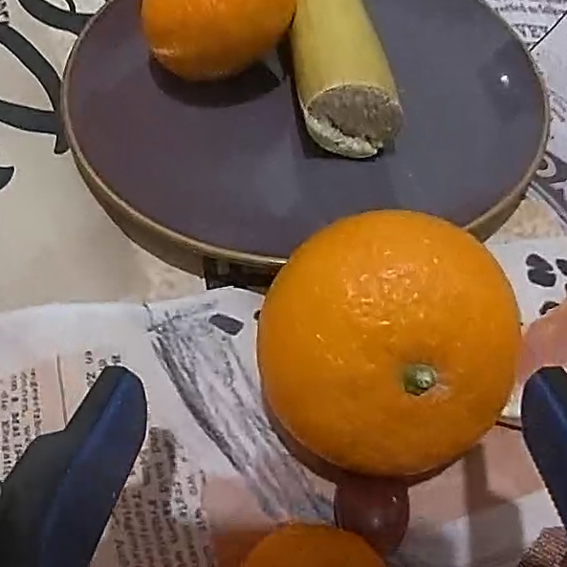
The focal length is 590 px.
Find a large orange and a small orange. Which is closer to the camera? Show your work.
Large orange: pixel (390, 321), depth ≈ 12.3 cm
Small orange: pixel (220, 2), depth ≈ 19.9 cm
Comparison: 12.3 < 19.9
Closer: large orange
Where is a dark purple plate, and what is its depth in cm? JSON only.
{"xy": [215, 166], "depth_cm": 20.6}
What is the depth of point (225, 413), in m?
0.159
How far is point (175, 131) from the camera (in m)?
0.213
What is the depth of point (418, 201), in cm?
20.5
